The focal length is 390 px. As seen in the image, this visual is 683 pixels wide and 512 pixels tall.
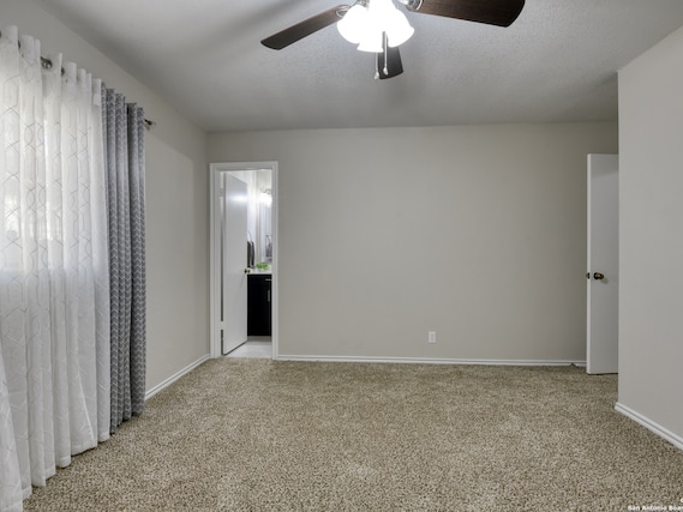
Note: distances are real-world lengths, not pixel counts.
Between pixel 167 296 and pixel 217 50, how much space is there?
1.95m

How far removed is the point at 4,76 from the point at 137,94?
1203 millimetres

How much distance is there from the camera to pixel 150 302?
3000 mm

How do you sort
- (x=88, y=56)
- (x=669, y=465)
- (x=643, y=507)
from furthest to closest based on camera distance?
1. (x=88, y=56)
2. (x=669, y=465)
3. (x=643, y=507)

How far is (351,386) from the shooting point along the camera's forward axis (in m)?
3.19

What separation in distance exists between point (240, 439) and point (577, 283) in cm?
338

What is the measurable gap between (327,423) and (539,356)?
2.44 metres

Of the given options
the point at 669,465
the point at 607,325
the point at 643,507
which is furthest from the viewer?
the point at 607,325

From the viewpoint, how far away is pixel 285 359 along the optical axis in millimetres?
3997

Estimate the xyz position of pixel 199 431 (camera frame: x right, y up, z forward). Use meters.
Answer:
(-0.87, -1.08, 2.40)

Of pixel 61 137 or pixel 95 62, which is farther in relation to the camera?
pixel 95 62

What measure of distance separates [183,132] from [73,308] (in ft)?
6.74

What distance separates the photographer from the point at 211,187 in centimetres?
405

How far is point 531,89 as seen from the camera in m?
2.98

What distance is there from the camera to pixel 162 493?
1.78 meters

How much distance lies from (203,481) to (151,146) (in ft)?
7.83

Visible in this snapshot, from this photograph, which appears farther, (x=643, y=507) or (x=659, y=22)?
(x=659, y=22)

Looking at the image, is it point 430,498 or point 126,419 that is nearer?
point 430,498

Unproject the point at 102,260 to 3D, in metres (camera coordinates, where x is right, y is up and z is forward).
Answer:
(-1.39, -0.03, 2.26)

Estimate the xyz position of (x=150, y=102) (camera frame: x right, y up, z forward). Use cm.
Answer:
(-148, 119, 301)

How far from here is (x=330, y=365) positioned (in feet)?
12.5

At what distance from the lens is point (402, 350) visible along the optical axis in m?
3.91

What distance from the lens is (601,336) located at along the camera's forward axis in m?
3.37
